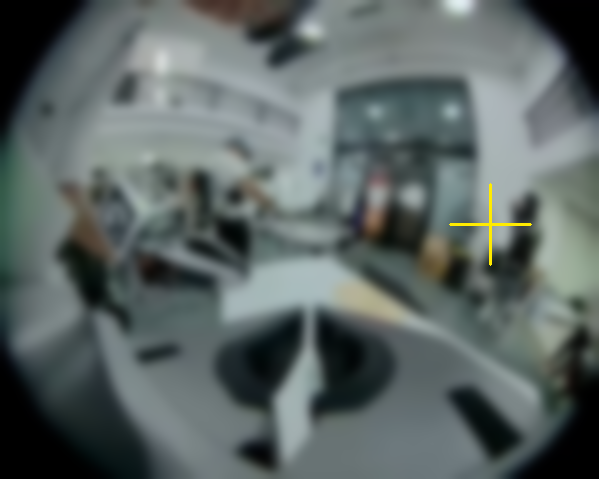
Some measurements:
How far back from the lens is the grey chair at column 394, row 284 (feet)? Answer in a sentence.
The grey chair at column 394, row 284 is at a depth of 1.8 feet.
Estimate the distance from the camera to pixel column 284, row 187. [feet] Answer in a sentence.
The estimated depth of pixel column 284, row 187 from the camera is 14.0 feet.
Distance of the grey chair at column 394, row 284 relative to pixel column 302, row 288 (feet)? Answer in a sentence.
The direct distance between pixel column 302, row 288 and the grey chair at column 394, row 284 works out to 1.3 feet.
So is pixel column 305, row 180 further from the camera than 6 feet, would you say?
yes
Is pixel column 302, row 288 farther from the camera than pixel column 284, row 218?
no
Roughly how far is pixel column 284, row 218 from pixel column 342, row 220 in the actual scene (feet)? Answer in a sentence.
The actual distance between pixel column 284, row 218 and pixel column 342, row 220 is close to 6.7 feet.
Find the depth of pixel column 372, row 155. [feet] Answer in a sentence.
The camera sees pixel column 372, row 155 at a depth of 9.6 feet.
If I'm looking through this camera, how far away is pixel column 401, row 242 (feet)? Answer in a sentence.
The photo places pixel column 401, row 242 at a depth of 9.4 feet.
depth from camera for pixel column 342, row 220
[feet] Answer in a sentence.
The photo places pixel column 342, row 220 at a depth of 11.0 feet.
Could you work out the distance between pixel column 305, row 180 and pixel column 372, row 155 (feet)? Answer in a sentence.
Measured point to point, pixel column 305, row 180 and pixel column 372, row 155 are 6.3 feet apart.
